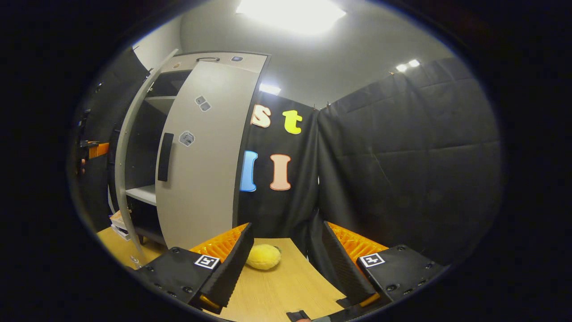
- Estimate depth: pixel (321, 157).
- 119 centimeters
- Tell me how far into the scene pixel (230, 201) sits, measured from the camera.
- 43 centimeters
- How far does the camera sit from pixel (318, 218)?
- 110 centimeters
- If you measured straight from pixel (321, 157) to pixel (230, 201) with a ruler, what would you get?
- 93 centimeters
- How far is it from pixel (267, 219) over to pixel (374, 213)?
- 75 centimeters
